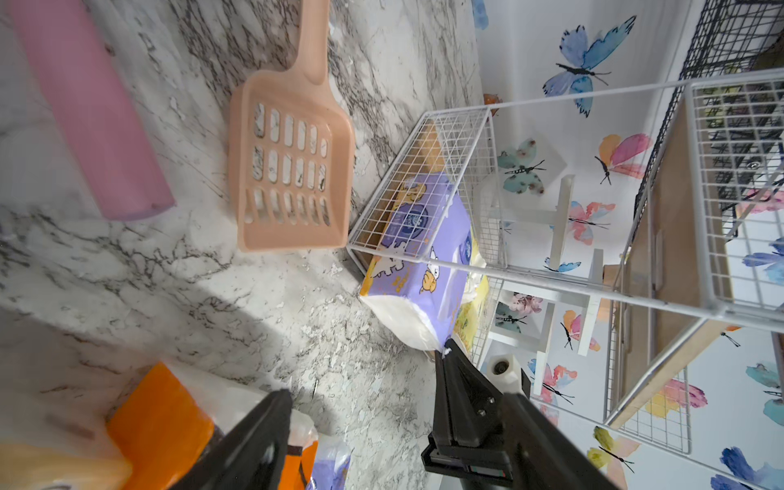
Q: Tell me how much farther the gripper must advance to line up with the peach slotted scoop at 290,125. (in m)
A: I'd say 0.141 meters.
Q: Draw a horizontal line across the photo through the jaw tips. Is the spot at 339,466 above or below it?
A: In the photo, the spot at 339,466 is below the jaw tips.
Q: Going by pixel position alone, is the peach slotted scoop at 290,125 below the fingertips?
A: No.
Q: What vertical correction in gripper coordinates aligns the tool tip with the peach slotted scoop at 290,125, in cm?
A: It's 7.4 centimeters up.
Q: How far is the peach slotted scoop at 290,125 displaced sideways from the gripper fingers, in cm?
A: Maybe 7.2 centimeters left.
